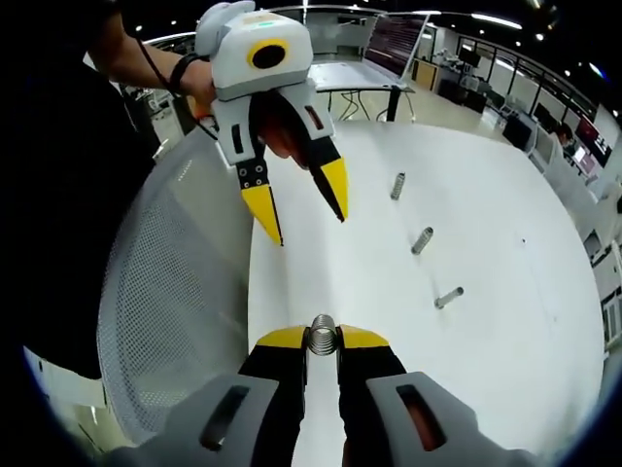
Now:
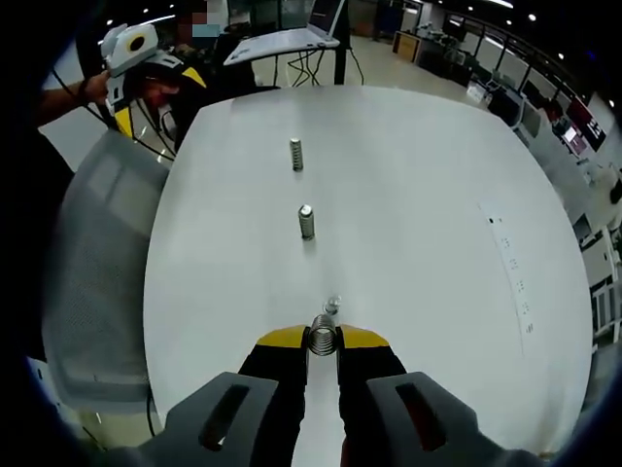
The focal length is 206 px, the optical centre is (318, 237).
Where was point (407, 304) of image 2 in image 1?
[479, 299]
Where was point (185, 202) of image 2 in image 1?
[288, 216]
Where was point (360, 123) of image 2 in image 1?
[424, 160]
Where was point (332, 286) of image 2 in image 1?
[435, 288]
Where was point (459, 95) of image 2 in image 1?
[475, 123]
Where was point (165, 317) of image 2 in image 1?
[281, 326]
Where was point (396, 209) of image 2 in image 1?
[463, 233]
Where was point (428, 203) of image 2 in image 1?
[481, 228]
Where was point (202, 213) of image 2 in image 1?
[313, 228]
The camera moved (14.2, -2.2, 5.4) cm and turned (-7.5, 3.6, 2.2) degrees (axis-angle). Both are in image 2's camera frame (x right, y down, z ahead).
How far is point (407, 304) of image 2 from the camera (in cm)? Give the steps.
In image 1: (479, 299)
Lens distortion: too large to triangulate
Depth ≈ 21.8 cm
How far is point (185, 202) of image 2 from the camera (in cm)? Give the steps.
In image 1: (288, 216)
Lens distortion: too large to triangulate
Depth ≈ 28.0 cm
